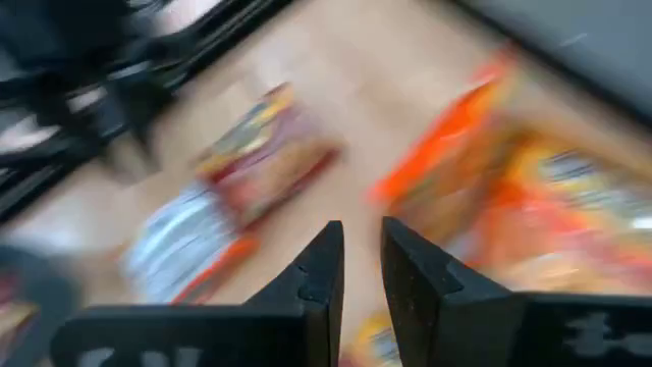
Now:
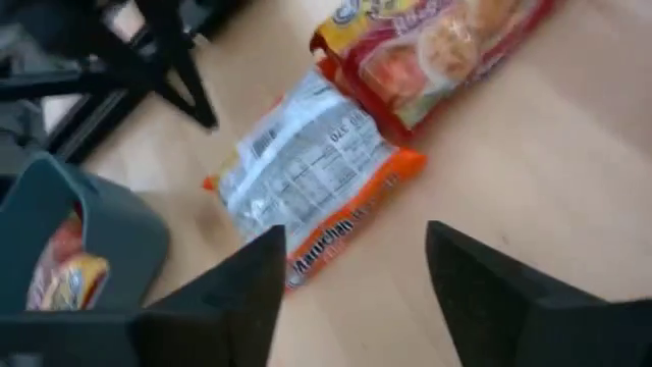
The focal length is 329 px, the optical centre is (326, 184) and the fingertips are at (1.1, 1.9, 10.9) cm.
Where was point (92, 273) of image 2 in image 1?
[20, 315]
